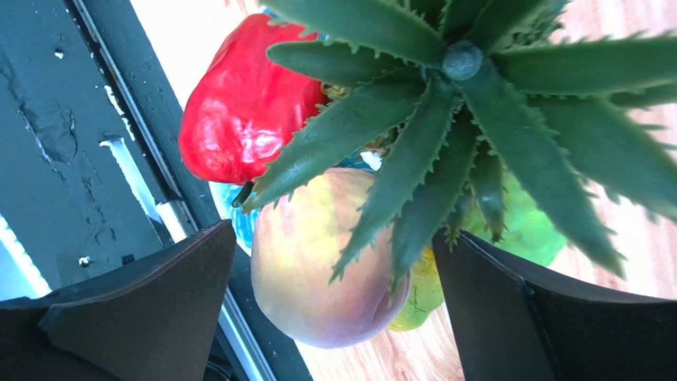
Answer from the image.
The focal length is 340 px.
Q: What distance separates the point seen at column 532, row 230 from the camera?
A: 16.4cm
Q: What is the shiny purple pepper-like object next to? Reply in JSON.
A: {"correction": "the shiny pepper-like object is red, not purple", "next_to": "a peach-like fruit and spiky green leaves"}
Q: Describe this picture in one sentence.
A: A gripper's two dark fingers are over a peach-like fruit, with a shiny red pepper-like object, spiky green plastic-looking leaves and other colourful items around it on a light wood-patterned surface.
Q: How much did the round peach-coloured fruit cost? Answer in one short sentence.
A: I can't tell its price from the photo.
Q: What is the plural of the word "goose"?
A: Geese
